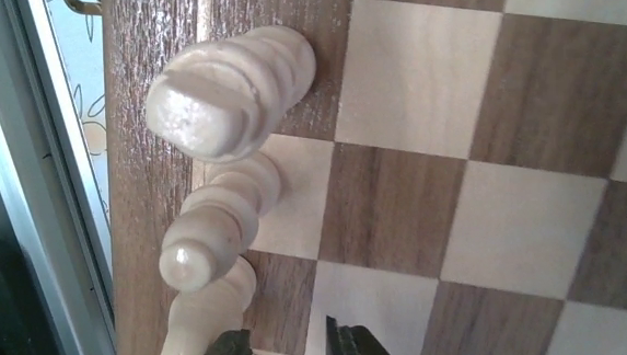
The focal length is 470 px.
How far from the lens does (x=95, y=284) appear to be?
0.573ft

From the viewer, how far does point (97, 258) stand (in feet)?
0.575

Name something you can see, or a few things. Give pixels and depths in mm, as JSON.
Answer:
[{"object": "board", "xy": [523, 238], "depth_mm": 110}]

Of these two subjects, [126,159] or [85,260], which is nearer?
[126,159]

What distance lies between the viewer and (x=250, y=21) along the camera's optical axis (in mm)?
101

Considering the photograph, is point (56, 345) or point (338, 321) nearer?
point (338, 321)

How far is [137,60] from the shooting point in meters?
0.106

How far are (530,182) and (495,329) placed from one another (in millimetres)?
39

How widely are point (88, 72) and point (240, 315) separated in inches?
3.27

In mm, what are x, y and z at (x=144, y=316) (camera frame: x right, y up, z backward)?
(-48, -39, -130)

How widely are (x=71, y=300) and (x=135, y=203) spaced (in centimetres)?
7.1

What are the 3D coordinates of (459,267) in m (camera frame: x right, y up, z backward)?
(0.035, -0.022, -0.114)

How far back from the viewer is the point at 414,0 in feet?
0.316

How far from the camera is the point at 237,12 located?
101mm

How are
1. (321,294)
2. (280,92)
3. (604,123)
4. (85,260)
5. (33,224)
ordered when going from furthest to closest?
(85,260) > (33,224) > (321,294) > (604,123) > (280,92)

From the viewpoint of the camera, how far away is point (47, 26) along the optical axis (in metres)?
0.148

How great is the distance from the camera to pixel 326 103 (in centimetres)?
10.5

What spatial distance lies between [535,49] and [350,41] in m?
0.037
